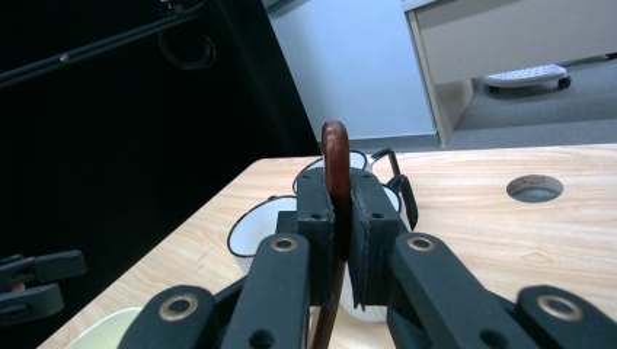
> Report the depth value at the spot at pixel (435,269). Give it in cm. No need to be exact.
Looks like 6 cm.
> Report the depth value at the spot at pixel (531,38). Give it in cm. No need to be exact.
Looks like 115 cm.
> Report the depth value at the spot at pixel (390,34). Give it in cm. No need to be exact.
Looks like 141 cm.
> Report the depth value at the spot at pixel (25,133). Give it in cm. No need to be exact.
Looks like 106 cm.
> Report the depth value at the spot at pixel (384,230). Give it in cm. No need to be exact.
Looks like 8 cm.
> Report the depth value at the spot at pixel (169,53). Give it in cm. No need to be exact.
Looks like 140 cm.
